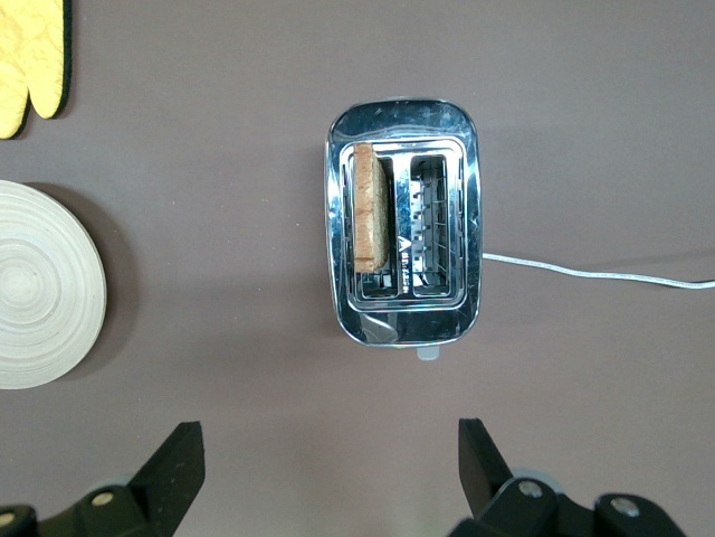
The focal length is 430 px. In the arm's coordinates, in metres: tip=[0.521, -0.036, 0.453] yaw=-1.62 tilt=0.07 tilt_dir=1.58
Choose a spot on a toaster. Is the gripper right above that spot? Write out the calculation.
Toaster: at (418, 301)
Where the gripper would land: (366, 295)
Gap right in the picture ≈ 0.052 m
Gap up in the picture ≈ -0.006 m
Picture right, in the arm's axes = (cos(yaw), sin(yaw)) = (cos(-1.62), sin(-1.62)) = (-0.049, -0.999)
Picture up, in the arm's axes = (-sin(yaw), cos(yaw)) = (0.999, -0.049)
Move = gap right × picture right + gap up × picture up = 0.052 × (-0.049, -0.999) + (-0.006) × (0.999, -0.049) = (-0.009, -0.052) m
Goal = tip + move = (0.521, -0.036) + (-0.009, -0.052) = (0.512, -0.088) m
Distance to move = √((-0.009)² + (-0.052)²) = 0.053 m
Lined up (within 0.02 m)? 0.053 ≥ 0.02, so no
